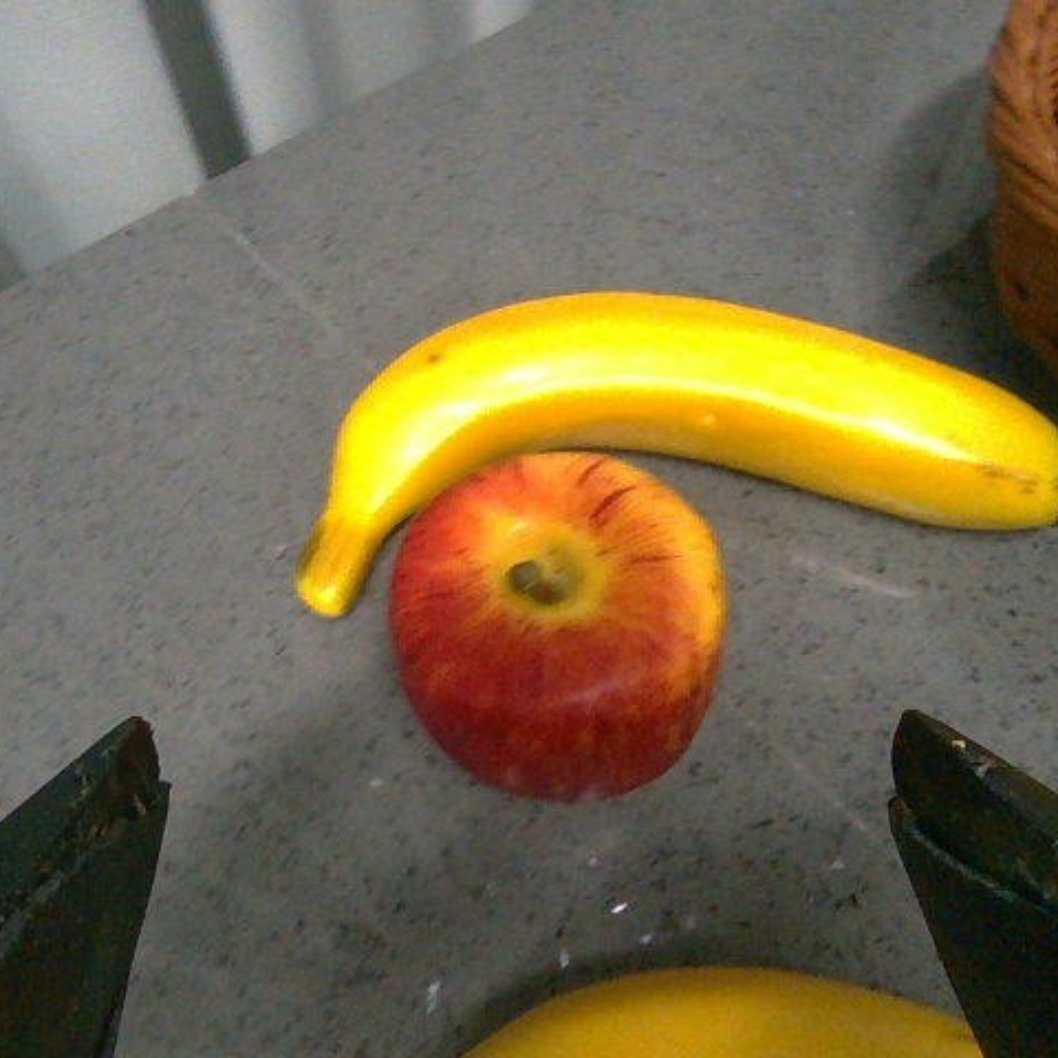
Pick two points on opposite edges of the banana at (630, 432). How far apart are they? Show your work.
Real span: about 16.5 cm
Edge pixels: (332, 470), (994, 386)
Span in the image = sqrt((994 - 332)^2 + (470 - 386)^2) = 667 px
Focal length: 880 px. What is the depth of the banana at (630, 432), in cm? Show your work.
Distance = focal length * real span / span in the image = 880 * 16.5 / 667 = 21.8 cm
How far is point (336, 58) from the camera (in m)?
0.368
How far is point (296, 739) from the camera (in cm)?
21.5
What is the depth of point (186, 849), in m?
0.202
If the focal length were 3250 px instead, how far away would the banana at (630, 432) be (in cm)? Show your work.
Distance = focal length * real span / span in the image = 3250 * 16.5 / 667 = 80.4 cm
